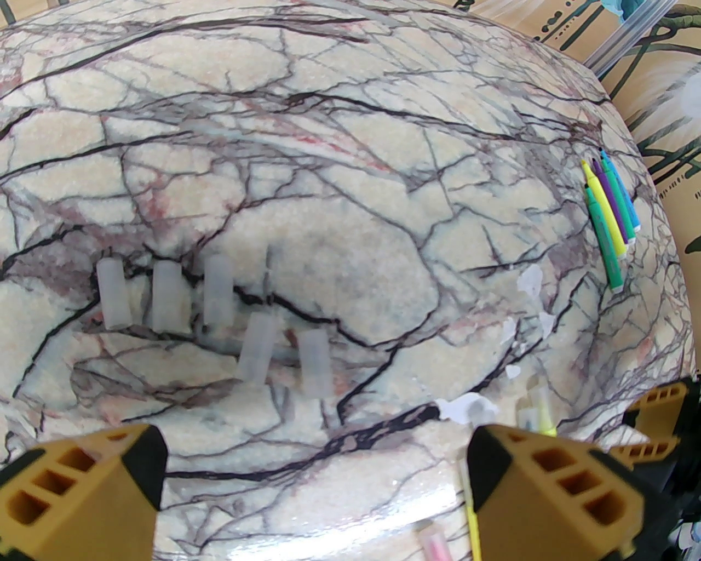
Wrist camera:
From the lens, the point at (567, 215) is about 29 centimetres away.
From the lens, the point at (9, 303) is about 15 centimetres away.
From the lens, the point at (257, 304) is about 20 centimetres away.
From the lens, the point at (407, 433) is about 19 centimetres away.
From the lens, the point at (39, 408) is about 14 centimetres away.
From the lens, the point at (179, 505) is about 15 centimetres away.
